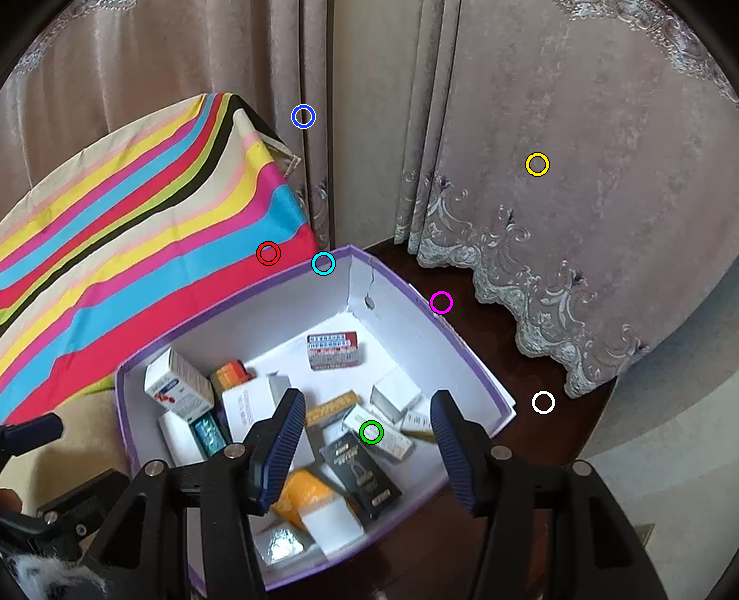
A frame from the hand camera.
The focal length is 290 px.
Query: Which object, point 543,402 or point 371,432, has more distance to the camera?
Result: Point 543,402
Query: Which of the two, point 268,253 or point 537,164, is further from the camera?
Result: Point 537,164
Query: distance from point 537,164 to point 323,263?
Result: Around 66.1 cm
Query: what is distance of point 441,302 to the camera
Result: Around 107.5 cm
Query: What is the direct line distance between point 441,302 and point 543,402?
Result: Around 53.4 cm
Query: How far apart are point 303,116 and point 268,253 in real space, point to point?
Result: Around 46.6 cm
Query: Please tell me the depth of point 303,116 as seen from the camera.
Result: Around 58.1 cm
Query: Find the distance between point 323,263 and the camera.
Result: Around 31.4 cm
